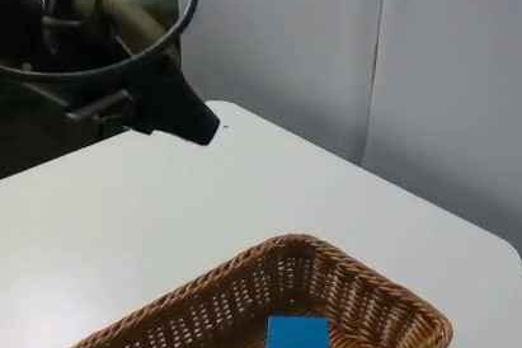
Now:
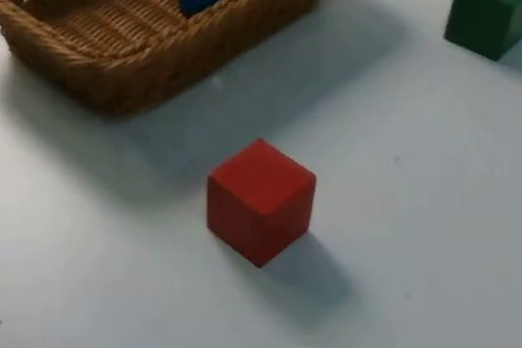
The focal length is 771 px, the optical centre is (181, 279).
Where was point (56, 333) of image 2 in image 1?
out of view
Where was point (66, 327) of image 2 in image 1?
out of view
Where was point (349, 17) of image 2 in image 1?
out of view
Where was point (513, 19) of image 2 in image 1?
out of view
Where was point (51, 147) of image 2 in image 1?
out of view
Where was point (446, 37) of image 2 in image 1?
out of view
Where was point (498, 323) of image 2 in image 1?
out of view
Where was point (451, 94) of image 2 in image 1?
out of view
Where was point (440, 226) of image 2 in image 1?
out of view
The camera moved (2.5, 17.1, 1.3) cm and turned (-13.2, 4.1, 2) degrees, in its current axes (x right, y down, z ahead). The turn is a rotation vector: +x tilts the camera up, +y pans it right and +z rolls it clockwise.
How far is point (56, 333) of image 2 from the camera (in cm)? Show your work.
Match in image 1: out of view, so can't triangulate
Estimated depth ≈ 46.7 cm
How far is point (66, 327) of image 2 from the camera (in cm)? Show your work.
Match in image 1: out of view, so can't triangulate
Estimated depth ≈ 47.1 cm
